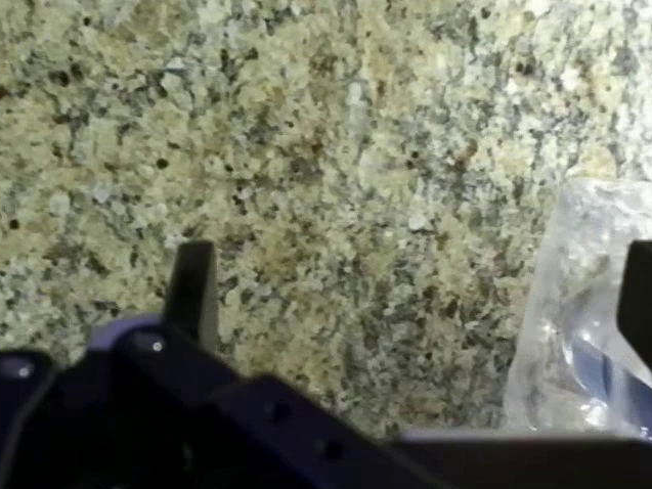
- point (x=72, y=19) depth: 32.8 centimetres.
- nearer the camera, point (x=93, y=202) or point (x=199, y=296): Point (x=199, y=296).
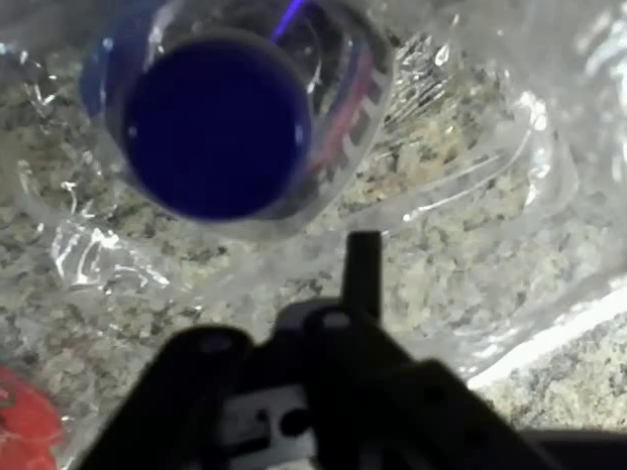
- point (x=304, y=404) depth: 11.8 centimetres.
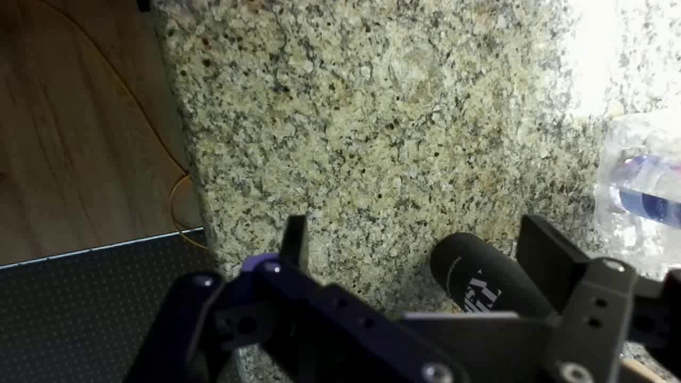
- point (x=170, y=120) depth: 113.8 centimetres.
